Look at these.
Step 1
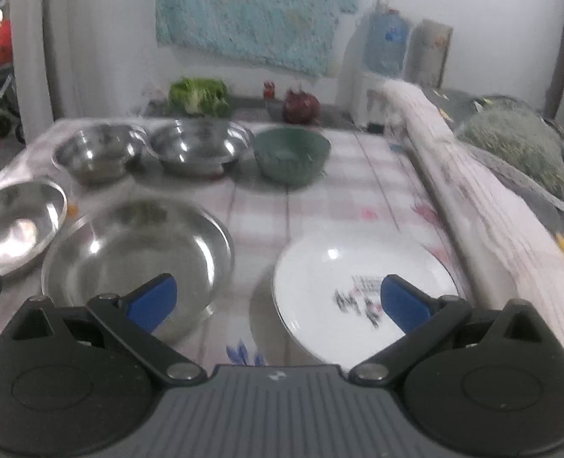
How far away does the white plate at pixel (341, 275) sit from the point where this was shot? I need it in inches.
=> Somewhere near 12.7 inches.
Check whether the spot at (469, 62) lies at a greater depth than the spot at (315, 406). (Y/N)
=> Y
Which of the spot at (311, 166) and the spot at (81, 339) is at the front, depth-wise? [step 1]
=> That would be the spot at (81, 339).
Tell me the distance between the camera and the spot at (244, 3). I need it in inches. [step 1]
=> Somewhere near 67.2 inches.
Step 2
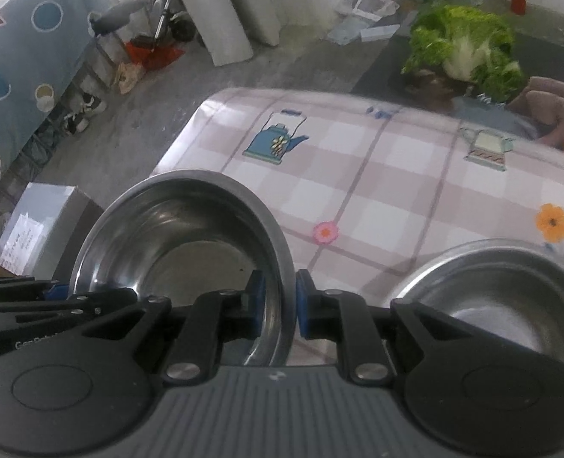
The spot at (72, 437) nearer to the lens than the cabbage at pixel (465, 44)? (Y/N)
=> Y
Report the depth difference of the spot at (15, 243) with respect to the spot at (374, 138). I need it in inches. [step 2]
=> 12.8 inches behind.
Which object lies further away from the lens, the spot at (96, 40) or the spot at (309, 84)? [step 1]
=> The spot at (309, 84) sits farther back.
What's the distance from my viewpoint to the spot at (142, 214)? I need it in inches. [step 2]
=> 7.3 inches from the camera.
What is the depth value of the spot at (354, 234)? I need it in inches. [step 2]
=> It's about 10.1 inches away.
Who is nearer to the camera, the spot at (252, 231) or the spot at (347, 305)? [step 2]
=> That's the spot at (347, 305).
